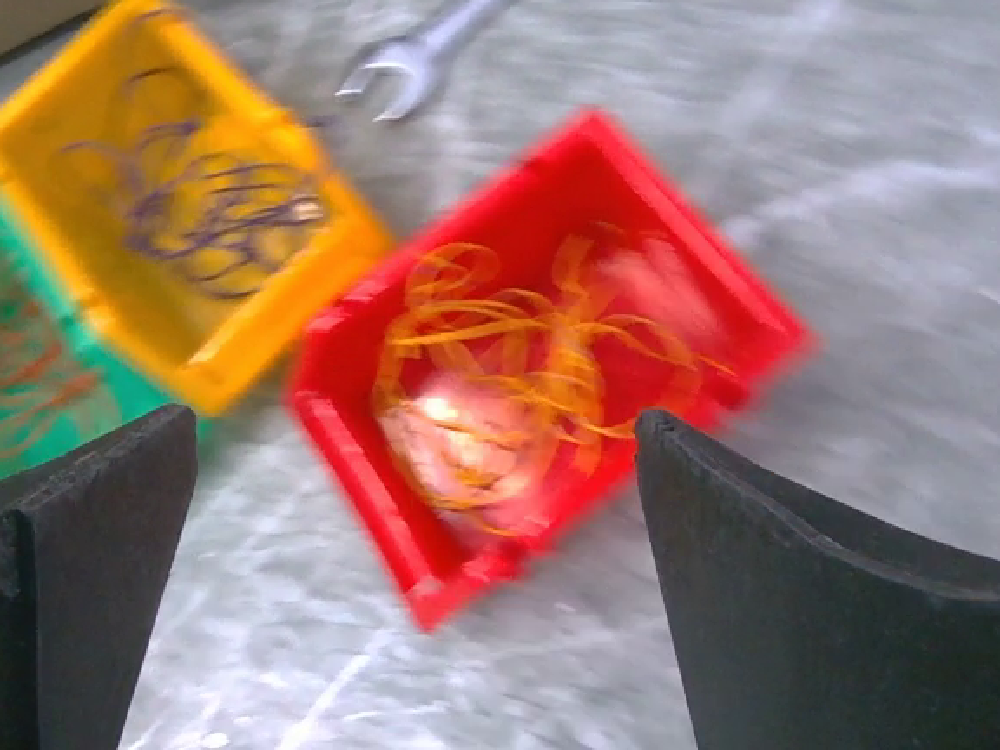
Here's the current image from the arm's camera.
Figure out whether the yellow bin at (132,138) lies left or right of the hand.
left

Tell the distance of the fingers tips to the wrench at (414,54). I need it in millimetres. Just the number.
303

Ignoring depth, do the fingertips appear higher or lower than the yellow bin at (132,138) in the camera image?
lower

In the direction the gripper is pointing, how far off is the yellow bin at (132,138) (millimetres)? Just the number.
255

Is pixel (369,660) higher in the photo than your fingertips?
no

